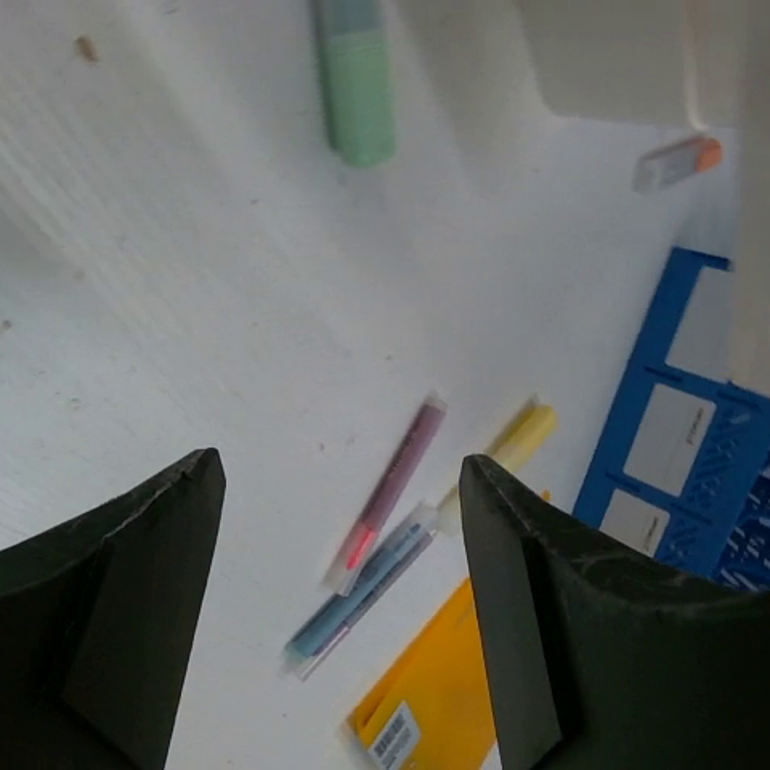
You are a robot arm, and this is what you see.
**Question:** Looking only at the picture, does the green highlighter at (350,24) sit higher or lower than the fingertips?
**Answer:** Higher.

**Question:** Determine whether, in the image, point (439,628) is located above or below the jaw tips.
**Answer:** Below.

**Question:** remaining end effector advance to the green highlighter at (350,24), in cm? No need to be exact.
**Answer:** 15cm.

